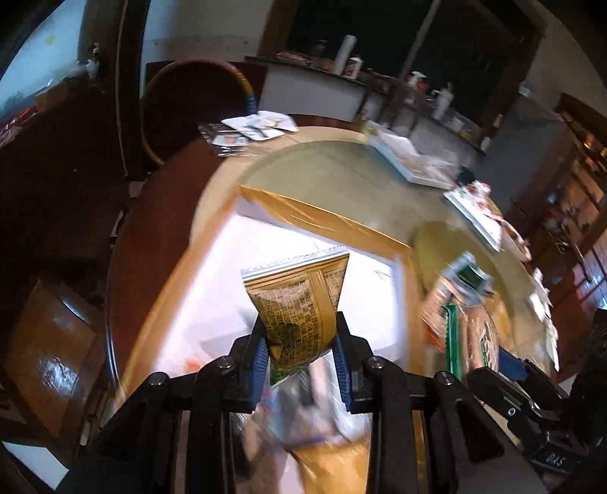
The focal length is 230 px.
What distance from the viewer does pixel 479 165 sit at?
1397 millimetres

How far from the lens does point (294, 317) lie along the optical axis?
0.09 metres

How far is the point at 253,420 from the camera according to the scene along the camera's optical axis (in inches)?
5.14

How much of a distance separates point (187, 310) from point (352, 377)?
0.545ft

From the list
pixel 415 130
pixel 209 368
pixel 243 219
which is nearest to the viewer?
pixel 209 368

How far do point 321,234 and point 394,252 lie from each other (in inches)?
3.72

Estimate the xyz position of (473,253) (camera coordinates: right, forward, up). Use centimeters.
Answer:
(39.2, 42.5, 0.8)

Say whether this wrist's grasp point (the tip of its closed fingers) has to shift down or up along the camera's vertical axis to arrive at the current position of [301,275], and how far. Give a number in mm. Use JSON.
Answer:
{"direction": "up", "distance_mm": 28}

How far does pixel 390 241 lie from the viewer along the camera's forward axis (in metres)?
0.27

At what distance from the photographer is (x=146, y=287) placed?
217 millimetres

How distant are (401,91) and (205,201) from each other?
4.745 ft

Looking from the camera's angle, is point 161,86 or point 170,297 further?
point 161,86

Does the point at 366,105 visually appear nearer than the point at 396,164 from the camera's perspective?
No

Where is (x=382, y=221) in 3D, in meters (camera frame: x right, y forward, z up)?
(0.151, 0.411, 0.065)

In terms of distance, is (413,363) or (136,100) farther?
(136,100)

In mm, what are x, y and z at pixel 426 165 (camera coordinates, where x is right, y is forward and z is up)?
(327, 509, 237)

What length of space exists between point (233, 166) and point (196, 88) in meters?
1.17

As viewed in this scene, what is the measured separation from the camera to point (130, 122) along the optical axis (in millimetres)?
938

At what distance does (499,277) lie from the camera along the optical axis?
0.41 meters

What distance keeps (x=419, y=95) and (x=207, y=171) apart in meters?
1.50

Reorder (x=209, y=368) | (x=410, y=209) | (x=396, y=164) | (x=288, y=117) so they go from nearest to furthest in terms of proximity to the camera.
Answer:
(x=209, y=368)
(x=410, y=209)
(x=396, y=164)
(x=288, y=117)

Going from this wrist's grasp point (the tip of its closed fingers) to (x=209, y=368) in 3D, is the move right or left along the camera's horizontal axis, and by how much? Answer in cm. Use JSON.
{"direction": "left", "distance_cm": 3.1}

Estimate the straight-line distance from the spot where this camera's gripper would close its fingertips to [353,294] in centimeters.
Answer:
13.3

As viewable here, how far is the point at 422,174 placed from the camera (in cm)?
53.2

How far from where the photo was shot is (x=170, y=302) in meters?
0.16

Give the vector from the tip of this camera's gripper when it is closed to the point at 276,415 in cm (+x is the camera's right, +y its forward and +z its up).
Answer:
(-1.7, 0.7, -7.7)

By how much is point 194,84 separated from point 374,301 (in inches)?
58.80
